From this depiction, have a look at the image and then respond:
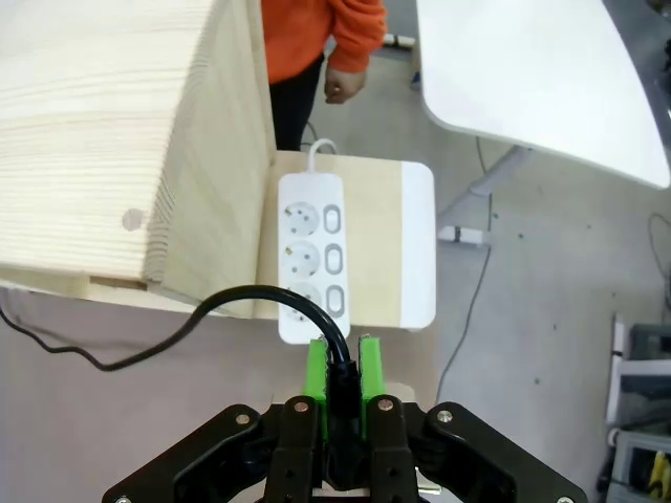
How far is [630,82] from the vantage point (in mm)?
632

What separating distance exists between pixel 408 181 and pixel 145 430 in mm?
447

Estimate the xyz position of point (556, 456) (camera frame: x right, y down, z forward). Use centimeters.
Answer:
(93.1, 84.9, 130.1)

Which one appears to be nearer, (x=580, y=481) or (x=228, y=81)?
(x=228, y=81)

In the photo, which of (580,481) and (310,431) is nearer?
(310,431)

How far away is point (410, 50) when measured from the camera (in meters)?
1.610

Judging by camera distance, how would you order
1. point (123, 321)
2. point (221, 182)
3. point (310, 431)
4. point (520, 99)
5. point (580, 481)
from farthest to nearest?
point (580, 481) → point (520, 99) → point (123, 321) → point (221, 182) → point (310, 431)

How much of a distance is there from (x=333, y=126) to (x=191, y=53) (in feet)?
4.691

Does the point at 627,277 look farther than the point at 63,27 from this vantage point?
Yes

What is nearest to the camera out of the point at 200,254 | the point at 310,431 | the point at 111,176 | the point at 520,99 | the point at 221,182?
the point at 310,431

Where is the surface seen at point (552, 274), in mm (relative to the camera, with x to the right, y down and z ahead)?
(914, 62, 1470)

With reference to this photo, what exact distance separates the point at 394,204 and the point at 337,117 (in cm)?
117.9

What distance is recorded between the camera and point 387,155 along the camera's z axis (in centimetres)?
148.6

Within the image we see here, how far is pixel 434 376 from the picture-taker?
1.468 feet

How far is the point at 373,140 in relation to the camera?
4.890 ft

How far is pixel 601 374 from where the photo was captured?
55.08 inches

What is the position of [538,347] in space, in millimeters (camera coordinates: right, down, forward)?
(816, 362, 1397)

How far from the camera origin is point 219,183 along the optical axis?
0.204 meters

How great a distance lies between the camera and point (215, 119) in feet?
0.585

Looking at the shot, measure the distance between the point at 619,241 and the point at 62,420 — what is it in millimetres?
2149

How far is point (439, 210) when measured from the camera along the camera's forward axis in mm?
1461

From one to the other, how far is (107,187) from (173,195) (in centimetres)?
2.6

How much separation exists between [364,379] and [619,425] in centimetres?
196.2
